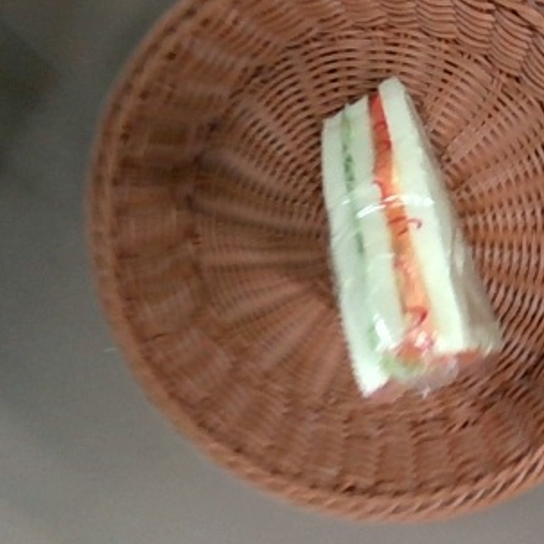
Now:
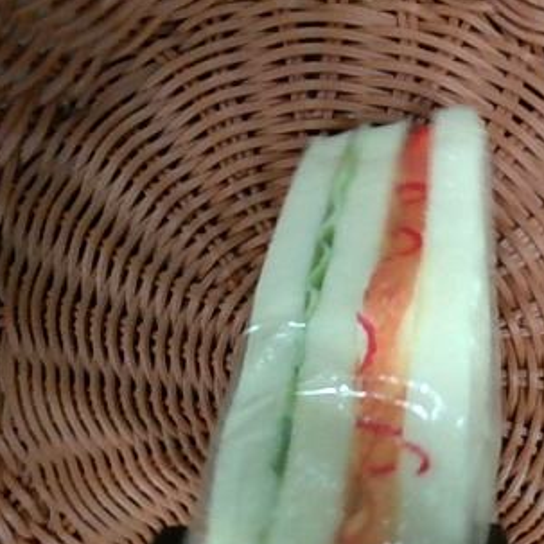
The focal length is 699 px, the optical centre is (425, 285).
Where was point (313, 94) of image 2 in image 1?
[336, 89]
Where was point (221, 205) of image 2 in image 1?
[301, 157]
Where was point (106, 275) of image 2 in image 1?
[248, 208]
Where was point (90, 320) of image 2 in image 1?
[243, 234]
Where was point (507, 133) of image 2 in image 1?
[440, 89]
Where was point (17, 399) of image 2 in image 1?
[213, 283]
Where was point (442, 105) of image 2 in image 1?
[404, 81]
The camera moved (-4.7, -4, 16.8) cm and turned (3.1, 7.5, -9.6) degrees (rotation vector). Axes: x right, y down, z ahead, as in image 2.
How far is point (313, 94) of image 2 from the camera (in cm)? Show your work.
Same point in image 1: (336, 89)
Lens distortion: small
Corrected for the turn = (336, 89) rotated by (-3.1, -7.5, 9.6) degrees = (275, 105)
Shift in x = 275 - 313 = -38 px
Pixels from centre = 275 - 425 = -150 px
Depth = (focal length · move right - pixels from centre · move ahead) / shift = (699 · (-4.7) - (-150) · 16.8) / (-38) = (-3285.3 - (-2520)) / (-38) = -765.3 / (-38) = 20.1 cm
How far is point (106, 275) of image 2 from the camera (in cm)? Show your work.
Same point in image 1: (248, 208)
Lens distortion: small
Corrected for the turn = (248, 208) rotated by (-3.1, -7.5, 9.6) degrees = (161, 206)
Shift in y = 206 - 275 = -69 px
Pixels from centre = 206 - 285 = -79 px
Depth = (focal length · move down - pixels from centre · move ahead) / shift = (699 · (-4) - (-79) · 16.8) / (-69) = (-2796 - (-1327.2)) / (-69) = -1468.8 / (-69) = 21.3 cm
